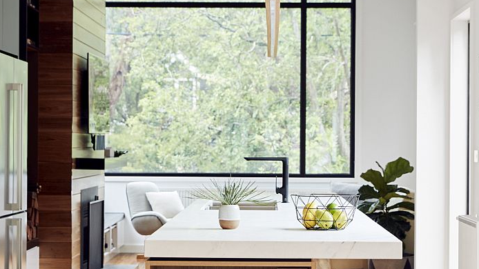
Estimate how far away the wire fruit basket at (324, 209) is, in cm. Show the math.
Edge pixels: (295, 210), (356, 210)
Real span ≈ 23.1 cm
Span in pixels = 356 − 295 = 61 px
Focal length ≈ 850 px
Depth = focal length × real span ÷ span in pixels = 850 × 23.1 ÷ 61 = 321.9 cm
